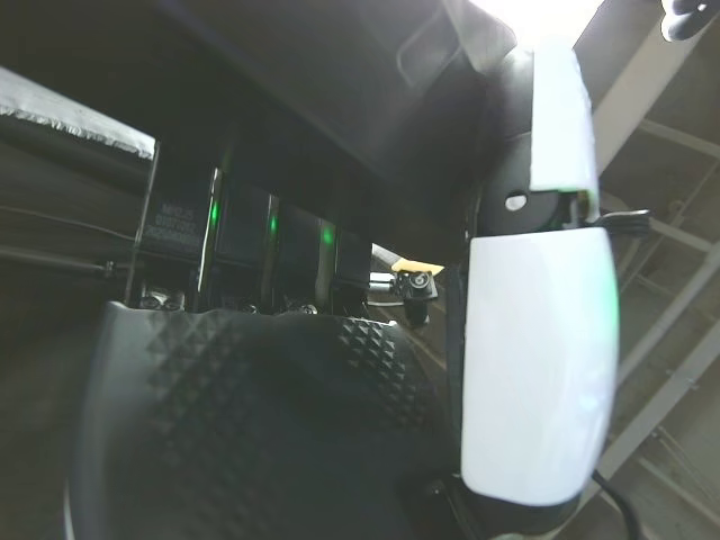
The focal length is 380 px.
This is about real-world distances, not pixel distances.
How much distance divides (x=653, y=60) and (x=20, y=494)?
2.147 meters

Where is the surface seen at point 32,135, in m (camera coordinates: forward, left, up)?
(0.513, 0.482, 0.229)

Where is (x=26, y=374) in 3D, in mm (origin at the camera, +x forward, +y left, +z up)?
(399, 379, -85)

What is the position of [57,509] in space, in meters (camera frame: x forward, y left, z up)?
(0.353, 0.307, -0.208)

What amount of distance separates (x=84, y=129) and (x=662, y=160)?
1.966m

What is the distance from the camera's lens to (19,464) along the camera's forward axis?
1.154 ft

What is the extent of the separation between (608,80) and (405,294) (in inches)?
68.25

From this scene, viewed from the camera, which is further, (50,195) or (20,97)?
(50,195)

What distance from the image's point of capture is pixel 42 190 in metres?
0.492

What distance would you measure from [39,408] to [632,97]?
199.3 cm

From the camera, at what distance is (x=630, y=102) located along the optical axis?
146.5cm

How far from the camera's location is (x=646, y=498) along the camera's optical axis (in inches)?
76.86

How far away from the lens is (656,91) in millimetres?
1437

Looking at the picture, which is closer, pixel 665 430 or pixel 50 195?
pixel 50 195

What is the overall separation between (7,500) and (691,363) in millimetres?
2274

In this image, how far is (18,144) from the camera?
49.3 centimetres

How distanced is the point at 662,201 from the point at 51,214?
2056mm

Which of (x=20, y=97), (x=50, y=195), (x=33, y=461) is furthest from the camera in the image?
(x=50, y=195)

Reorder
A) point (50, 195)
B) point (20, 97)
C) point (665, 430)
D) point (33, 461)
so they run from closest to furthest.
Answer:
point (20, 97) → point (33, 461) → point (50, 195) → point (665, 430)

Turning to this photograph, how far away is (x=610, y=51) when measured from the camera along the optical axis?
1516 millimetres

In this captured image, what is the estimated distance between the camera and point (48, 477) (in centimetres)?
36.2

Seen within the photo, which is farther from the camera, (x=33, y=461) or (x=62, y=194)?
(x=62, y=194)

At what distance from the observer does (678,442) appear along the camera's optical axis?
1837mm
